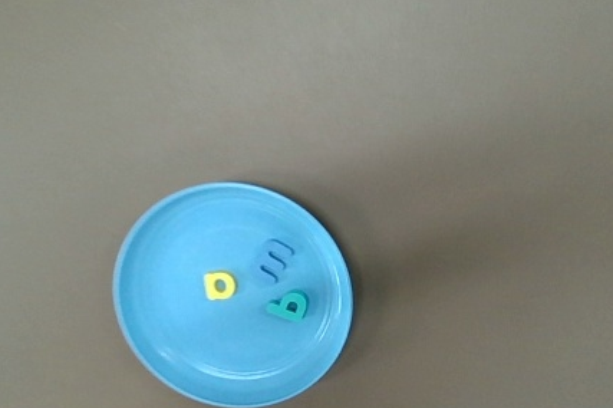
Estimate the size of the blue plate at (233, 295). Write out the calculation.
True span ≈ 19.7 cm
Edge pixels: (114, 295), (351, 295)
Apparent span = 351 - 114 = 237 px
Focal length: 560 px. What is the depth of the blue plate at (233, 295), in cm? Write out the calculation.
Depth = focal length * true span / apparent span = 560 * 19.7 / 237 = 46.5 cm
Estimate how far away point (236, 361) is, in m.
0.493
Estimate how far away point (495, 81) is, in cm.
41.5
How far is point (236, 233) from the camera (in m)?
0.461
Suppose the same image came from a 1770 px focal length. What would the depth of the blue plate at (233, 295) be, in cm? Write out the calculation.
Depth = focal length * true span / apparent span = 1770 * 19.7 / 237 = 147.1 cm
